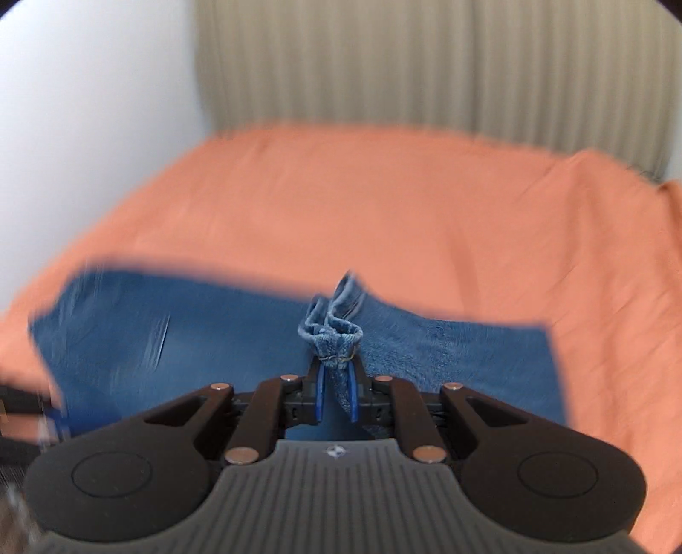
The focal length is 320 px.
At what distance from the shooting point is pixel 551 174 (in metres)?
0.61

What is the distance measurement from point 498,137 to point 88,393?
5.047 feet

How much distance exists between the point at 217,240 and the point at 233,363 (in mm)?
267

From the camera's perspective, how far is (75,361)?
289 millimetres

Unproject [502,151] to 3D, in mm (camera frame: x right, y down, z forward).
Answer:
(447, -382, 753)

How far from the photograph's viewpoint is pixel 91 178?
34.57 inches

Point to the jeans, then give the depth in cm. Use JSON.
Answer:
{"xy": [192, 341], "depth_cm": 32.9}

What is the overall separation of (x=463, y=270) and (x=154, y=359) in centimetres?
41.1

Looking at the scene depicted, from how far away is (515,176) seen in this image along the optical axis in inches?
24.97

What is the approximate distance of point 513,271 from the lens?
16.07 inches

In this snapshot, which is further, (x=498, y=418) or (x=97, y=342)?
(x=97, y=342)

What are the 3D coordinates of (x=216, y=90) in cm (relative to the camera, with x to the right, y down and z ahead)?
(-64.6, -101.1, 131.5)

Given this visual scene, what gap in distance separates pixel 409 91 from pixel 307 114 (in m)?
0.48

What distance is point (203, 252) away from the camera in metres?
0.48

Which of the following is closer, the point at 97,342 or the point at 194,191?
the point at 97,342

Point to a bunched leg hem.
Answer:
(335, 335)

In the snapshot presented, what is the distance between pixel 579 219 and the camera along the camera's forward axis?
1.551 feet

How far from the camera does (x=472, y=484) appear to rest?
0.05 meters

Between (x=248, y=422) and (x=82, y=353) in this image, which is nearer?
(x=248, y=422)
